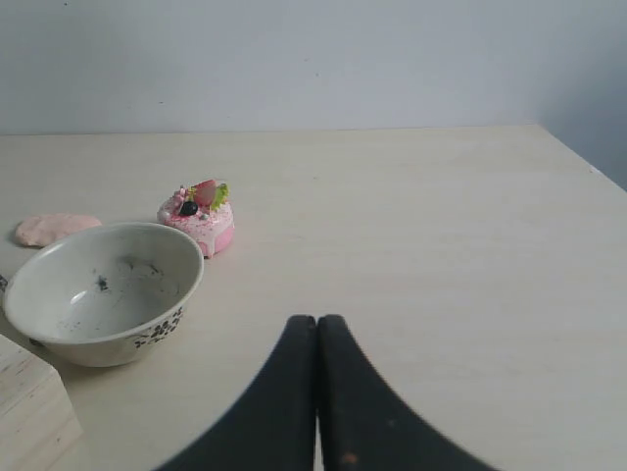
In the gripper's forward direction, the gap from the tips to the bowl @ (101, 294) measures 22.8 cm.
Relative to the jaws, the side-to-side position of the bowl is 16.0 cm left.
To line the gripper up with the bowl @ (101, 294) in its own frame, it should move 16.0 cm left and 11.2 cm down.
